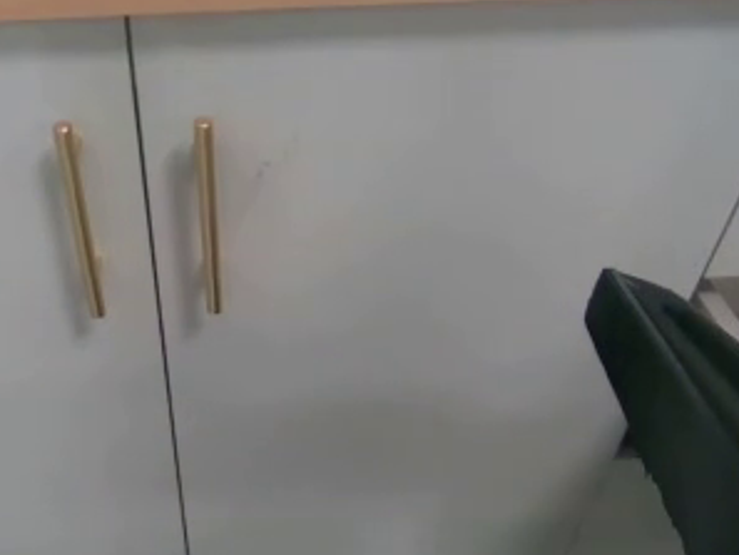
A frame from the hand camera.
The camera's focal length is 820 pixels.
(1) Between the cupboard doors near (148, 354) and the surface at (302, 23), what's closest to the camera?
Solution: That would be the surface at (302, 23).
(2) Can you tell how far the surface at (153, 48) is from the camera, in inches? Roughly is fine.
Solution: Roughly 17 in from the viewpoint.
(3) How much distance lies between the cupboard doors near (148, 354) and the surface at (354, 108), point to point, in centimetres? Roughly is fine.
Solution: It comes to 24 cm.
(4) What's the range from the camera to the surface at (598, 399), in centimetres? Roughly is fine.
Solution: Roughly 71 cm.
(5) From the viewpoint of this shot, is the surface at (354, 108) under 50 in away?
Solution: Yes.
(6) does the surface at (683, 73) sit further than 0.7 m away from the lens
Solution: No.
